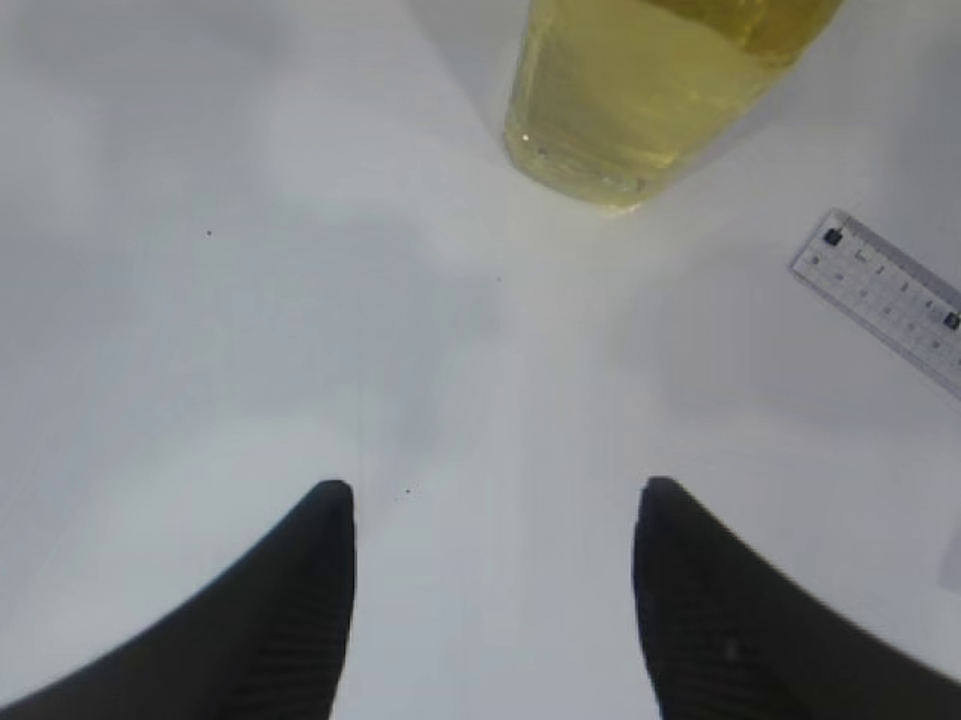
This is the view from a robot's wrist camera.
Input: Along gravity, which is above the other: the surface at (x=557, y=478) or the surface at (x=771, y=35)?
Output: surface at (x=771, y=35)
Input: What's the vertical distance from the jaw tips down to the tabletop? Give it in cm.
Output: 14.0
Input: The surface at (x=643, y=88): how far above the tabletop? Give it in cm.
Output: 9.4
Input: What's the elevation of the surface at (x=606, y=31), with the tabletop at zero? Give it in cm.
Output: 11.2
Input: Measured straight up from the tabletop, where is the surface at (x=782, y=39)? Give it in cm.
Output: 12.3
